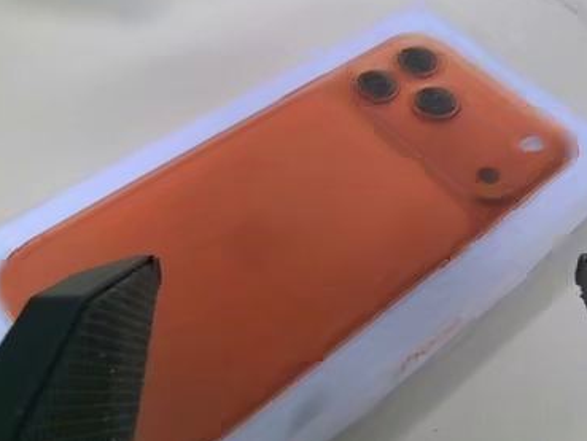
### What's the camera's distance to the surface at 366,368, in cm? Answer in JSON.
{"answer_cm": 15.1}

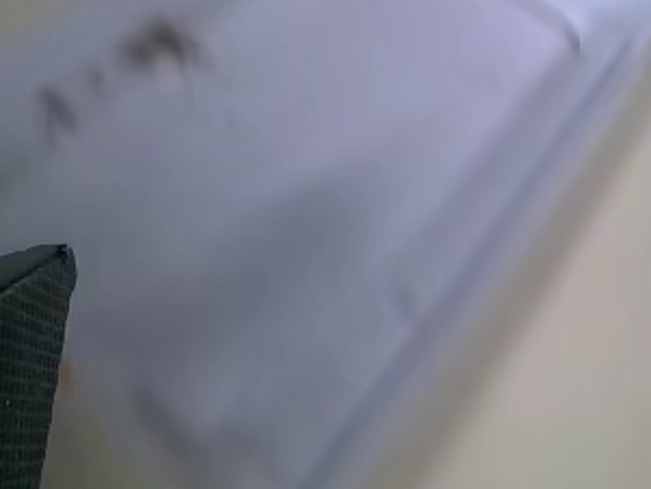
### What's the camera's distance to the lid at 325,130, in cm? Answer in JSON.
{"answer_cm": 20.6}

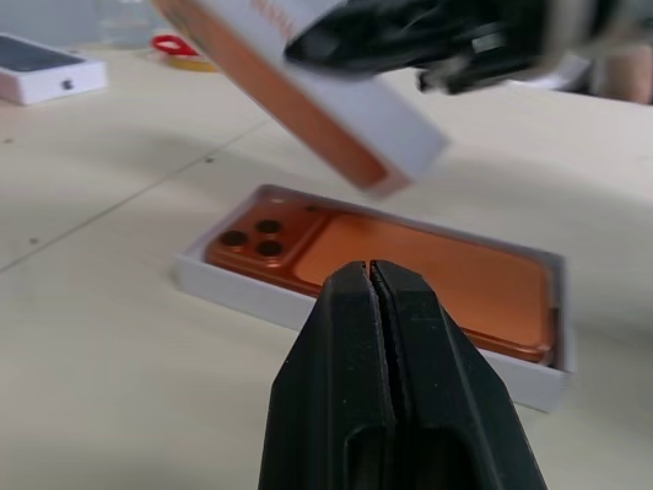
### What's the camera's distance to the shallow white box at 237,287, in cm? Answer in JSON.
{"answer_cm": 22.8}

